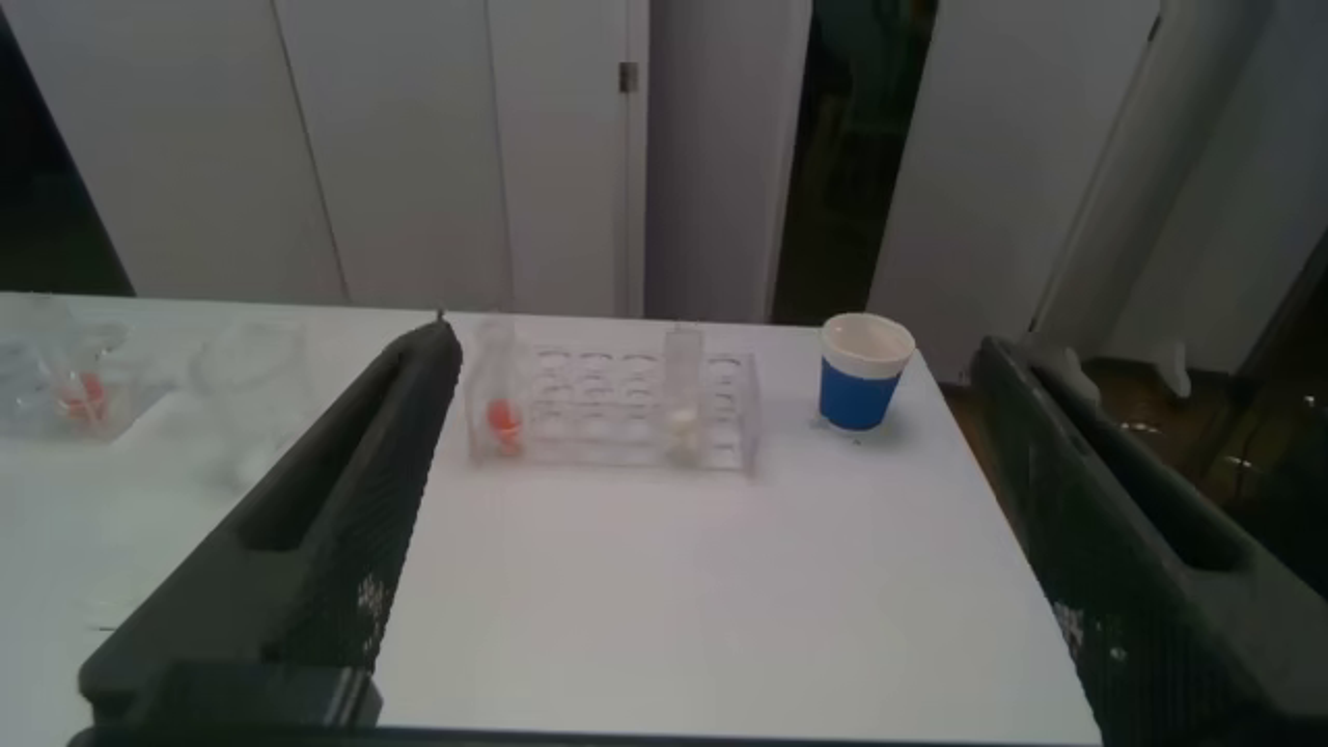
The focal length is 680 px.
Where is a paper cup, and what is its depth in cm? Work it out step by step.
Position in the image: (868, 345)
Edge pixels: (867, 314), (867, 428)
Span in pixels = 428 − 314 = 114 px
True span ≈ 10.1 cm
Distance = focal length × true span / span in pixels = 680 × 10.1 / 114 = 60.2 cm
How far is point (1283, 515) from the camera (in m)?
1.274
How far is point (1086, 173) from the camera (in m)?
1.425
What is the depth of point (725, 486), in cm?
55.2
